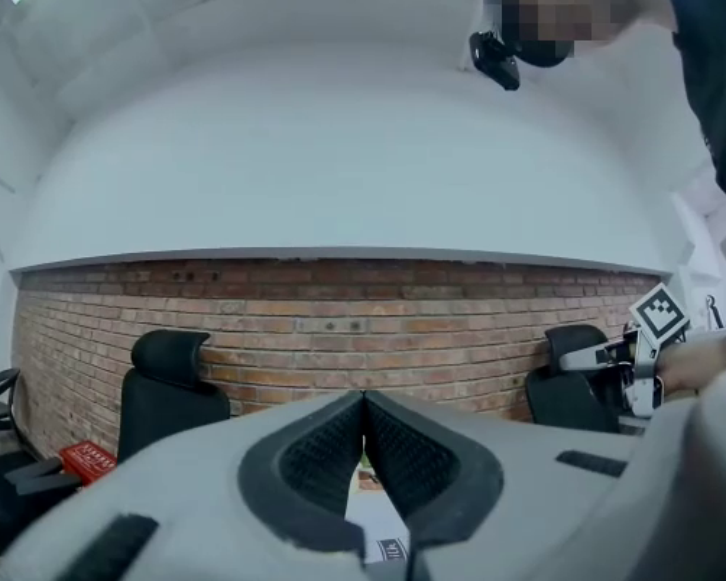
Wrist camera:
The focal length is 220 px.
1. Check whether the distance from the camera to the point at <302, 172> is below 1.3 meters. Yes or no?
yes
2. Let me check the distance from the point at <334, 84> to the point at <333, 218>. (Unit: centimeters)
around 86.4 centimeters
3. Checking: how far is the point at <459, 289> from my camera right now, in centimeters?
around 78.7 centimeters
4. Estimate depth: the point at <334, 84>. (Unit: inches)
around 33.8 inches
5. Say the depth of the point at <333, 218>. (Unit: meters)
around 0.663 meters
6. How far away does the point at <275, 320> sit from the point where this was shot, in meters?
around 0.721 meters
